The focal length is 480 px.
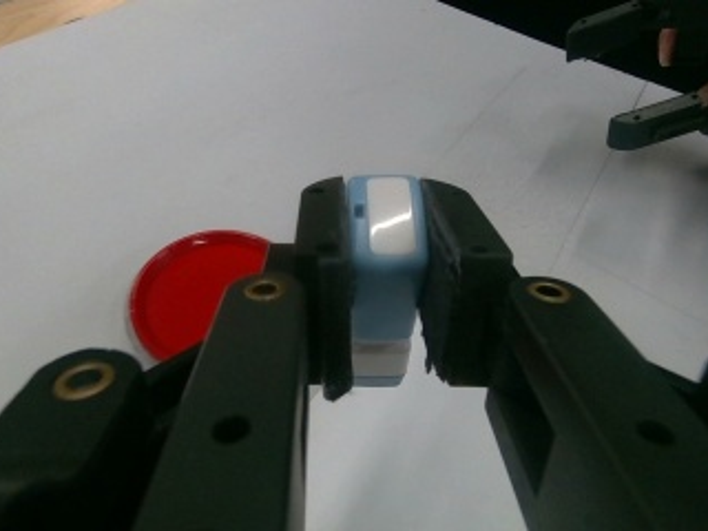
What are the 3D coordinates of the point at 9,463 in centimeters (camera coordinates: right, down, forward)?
(-3.5, 2.0, 4.8)

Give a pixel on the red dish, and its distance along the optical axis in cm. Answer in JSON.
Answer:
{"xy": [193, 290], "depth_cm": 21.1}

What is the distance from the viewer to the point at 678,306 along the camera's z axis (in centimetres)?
26.3

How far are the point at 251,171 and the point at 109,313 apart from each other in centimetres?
11.5

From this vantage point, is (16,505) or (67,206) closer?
(16,505)

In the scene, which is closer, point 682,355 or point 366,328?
point 366,328

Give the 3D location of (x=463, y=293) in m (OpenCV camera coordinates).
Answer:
(0.019, 0.005, 0.084)

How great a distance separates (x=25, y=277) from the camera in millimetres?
218

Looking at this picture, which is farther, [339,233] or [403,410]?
[403,410]

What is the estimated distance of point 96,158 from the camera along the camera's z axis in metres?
0.272

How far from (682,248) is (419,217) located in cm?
26.6

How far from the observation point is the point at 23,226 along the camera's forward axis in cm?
23.5

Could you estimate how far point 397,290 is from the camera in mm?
102

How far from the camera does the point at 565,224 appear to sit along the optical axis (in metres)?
0.292

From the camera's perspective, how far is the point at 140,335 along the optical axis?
0.190 meters

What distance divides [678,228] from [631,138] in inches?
3.67

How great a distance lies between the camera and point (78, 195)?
0.253 metres

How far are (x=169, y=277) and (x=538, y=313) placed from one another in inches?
7.00
